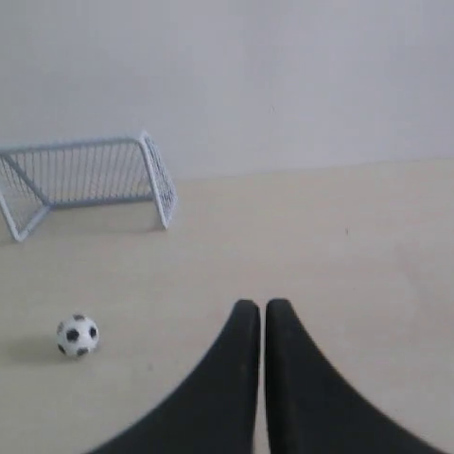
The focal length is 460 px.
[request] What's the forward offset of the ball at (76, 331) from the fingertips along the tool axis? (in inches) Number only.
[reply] 9.9
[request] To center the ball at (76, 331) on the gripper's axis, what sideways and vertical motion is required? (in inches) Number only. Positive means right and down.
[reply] -6.5, 6.9
